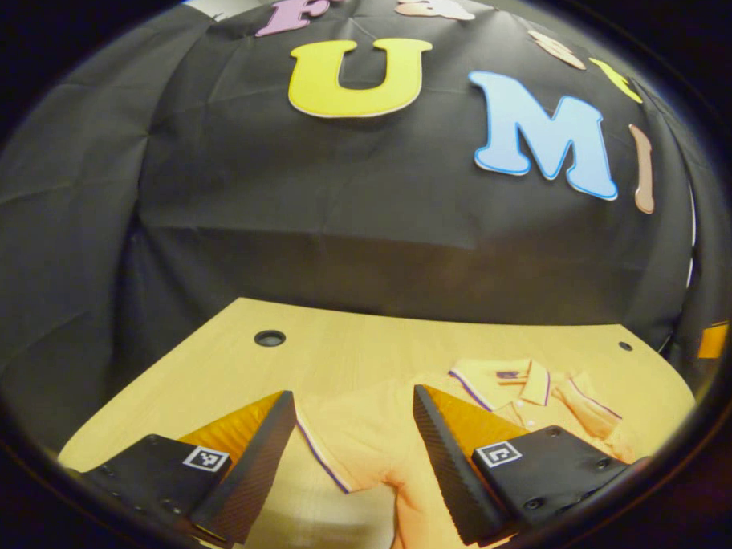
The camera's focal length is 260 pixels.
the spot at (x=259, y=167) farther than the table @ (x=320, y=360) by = 5.2 in
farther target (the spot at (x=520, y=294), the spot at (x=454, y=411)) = the spot at (x=520, y=294)
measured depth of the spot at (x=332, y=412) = 10.6 in
